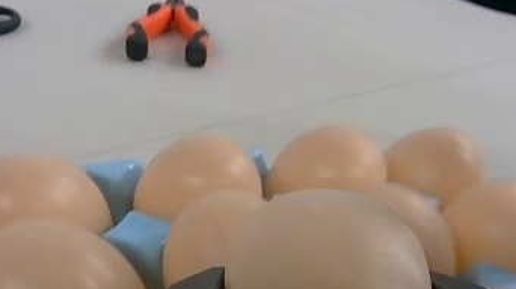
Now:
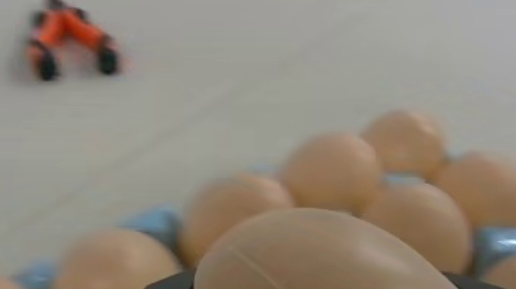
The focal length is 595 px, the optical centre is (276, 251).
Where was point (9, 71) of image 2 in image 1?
[106, 48]
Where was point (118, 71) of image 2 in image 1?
[205, 65]
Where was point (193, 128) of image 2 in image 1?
[247, 126]
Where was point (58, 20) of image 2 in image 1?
[167, 12]
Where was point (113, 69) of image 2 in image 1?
[202, 63]
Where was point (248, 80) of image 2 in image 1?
[328, 97]
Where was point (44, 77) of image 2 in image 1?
[132, 57]
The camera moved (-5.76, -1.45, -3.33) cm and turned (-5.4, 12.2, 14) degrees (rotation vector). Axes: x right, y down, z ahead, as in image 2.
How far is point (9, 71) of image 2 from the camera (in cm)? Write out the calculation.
Match in image 1: (106, 48)
Lens distortion: small
Corrected for the turn = (106, 48) rotated by (5.4, -12.2, -14) degrees = (-111, 30)
Parallax in x = -111 - 9 = -120 px
Pixels from centre = -111 - 276 = -387 px
Depth = (focal length * move right - pixels from centre * move ahead) / parallax = (595 * (-5.76) - (-387) * (-3.33)) / (-120) = (-3427.2 - 1288.71) / (-120) = -4715.91 / (-120) = 39.3 cm
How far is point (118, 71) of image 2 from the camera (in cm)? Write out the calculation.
Match in image 1: (205, 65)
Lens distortion: small
Corrected for the turn = (205, 65) rotated by (5.4, -12.2, -14) degrees = (12, 30)
Parallax in x = 12 - 118 = -106 px
Pixels from centre = 12 - 276 = -264 px
Depth = (focal length * move right - pixels from centre * move ahead) / parallax = (595 * (-5.76) - (-264) * (-3.33)) / (-106) = (-3427.2 - 879.12) / (-106) = -4306.32 / (-106) = 40.6 cm
